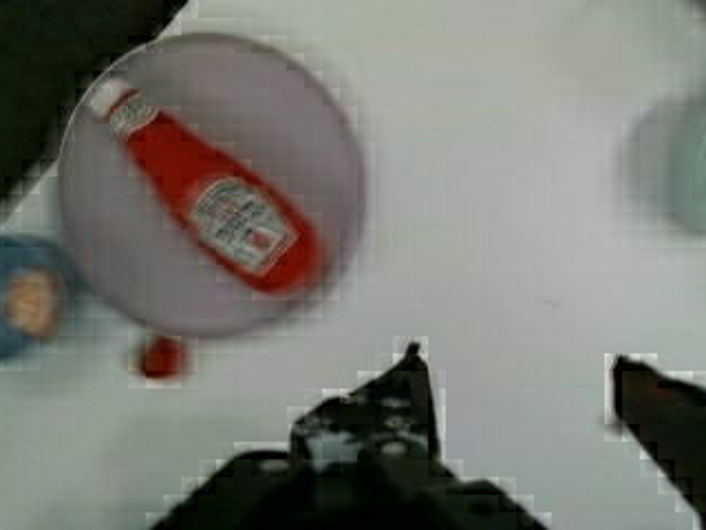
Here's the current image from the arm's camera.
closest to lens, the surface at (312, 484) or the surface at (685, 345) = The surface at (312, 484)
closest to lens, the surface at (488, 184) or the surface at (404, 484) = The surface at (404, 484)
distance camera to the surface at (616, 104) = 55.7 cm
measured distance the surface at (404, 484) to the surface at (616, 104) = 53.4 cm
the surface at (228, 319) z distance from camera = 55.9 cm
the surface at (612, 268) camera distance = 55.1 cm
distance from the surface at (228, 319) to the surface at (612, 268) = 31.7 cm
